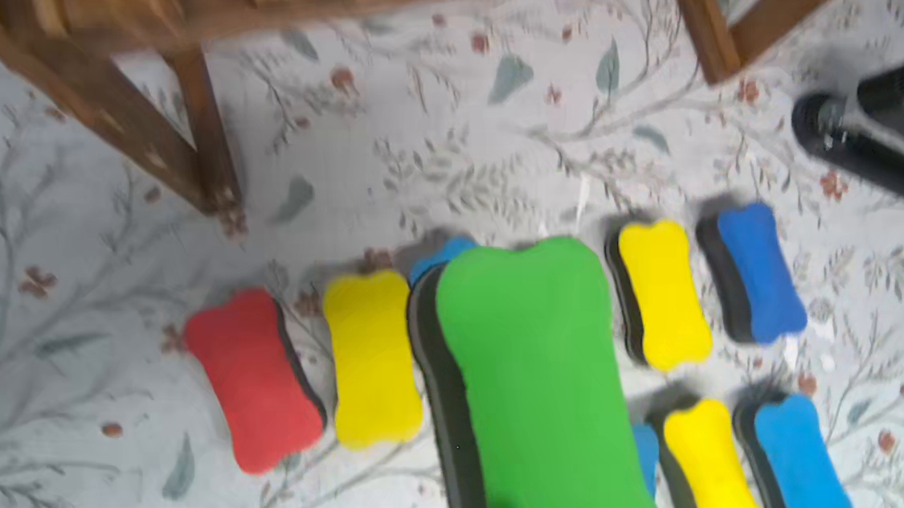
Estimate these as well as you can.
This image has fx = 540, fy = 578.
Question: How long is the red eraser at column 235, row 337 from one end to the other (cm)? No need to be exact.
Answer: 6

Question: Where along the depth axis is the red eraser at column 235, row 337, counting from the camera (cm)? No need to be exact.
Answer: 23

